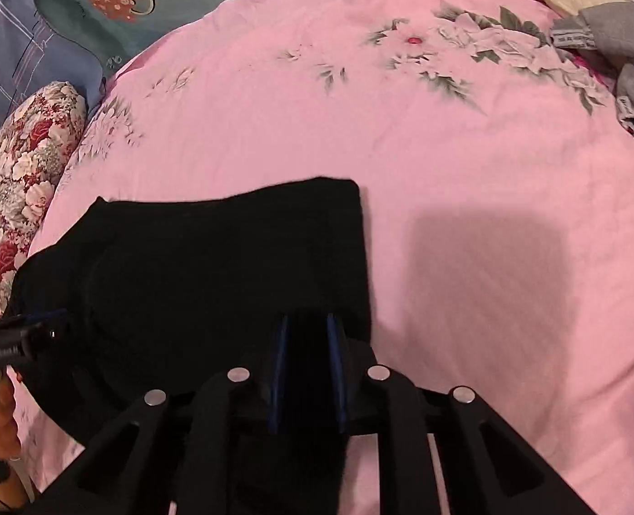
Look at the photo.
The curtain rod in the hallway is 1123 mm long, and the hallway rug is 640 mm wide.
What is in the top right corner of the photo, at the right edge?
It is a crumpled piece of grey cloth.
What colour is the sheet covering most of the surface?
The sheet is pink.
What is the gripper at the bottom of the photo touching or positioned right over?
A piece of black fabric
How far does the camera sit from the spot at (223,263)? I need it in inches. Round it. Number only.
6
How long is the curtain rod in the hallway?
1123 mm
